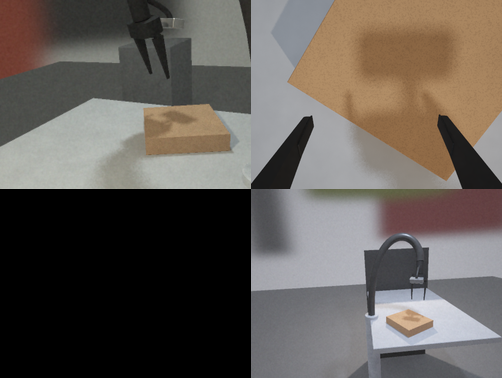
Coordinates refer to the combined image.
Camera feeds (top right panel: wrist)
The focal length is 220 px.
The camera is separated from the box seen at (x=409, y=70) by 22 cm.
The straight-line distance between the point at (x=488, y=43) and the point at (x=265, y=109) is 26 cm.
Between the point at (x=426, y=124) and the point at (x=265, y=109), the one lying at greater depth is the point at (x=265, y=109).
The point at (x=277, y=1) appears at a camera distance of 25 cm.
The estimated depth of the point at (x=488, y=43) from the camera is 21 cm.
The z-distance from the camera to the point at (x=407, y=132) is 23 cm.
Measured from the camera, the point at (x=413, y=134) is 23 cm away.
